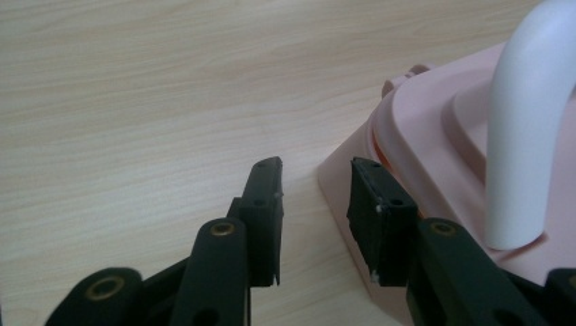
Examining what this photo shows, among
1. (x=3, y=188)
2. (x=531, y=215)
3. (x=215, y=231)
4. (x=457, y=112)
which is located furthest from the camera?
(x=3, y=188)

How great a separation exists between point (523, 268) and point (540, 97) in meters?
0.071

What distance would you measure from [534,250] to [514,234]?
16 mm

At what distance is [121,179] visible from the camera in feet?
0.803

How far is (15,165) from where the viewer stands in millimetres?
235

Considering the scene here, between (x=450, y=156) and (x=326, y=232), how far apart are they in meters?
0.145

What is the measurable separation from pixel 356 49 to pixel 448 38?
0.114m

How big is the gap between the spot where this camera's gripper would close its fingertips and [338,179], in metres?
0.124

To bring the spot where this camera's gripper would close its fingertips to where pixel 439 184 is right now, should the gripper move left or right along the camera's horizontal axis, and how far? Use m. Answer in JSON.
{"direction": "right", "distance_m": 0.061}

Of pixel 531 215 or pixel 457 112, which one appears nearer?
pixel 531 215

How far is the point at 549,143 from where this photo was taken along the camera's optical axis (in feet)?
0.345

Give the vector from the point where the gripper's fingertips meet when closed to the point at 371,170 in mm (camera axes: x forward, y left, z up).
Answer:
(-18, -17, 5)

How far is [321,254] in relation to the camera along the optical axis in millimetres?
259

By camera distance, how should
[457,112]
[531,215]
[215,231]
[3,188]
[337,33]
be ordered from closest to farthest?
[215,231], [531,215], [457,112], [3,188], [337,33]

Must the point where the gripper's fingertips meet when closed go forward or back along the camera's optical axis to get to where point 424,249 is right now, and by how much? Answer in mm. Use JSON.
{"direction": "back", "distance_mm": 46}

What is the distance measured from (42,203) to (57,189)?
1.4cm

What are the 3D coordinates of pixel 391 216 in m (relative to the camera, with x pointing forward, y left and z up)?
(0.075, -0.026, -0.014)

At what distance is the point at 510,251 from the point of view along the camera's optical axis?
0.125 meters

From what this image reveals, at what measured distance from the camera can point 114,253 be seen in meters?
0.233

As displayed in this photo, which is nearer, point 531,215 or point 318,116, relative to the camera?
point 531,215

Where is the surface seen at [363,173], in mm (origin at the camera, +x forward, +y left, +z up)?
(94, -24, -3)

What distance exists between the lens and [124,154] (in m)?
0.249

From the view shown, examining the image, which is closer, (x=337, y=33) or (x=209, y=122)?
(x=209, y=122)

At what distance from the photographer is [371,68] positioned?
0.305 m

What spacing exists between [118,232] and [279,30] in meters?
0.237

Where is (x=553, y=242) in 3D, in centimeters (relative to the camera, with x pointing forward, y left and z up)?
(12.5, -11.3, -3.4)

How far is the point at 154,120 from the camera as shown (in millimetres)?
259
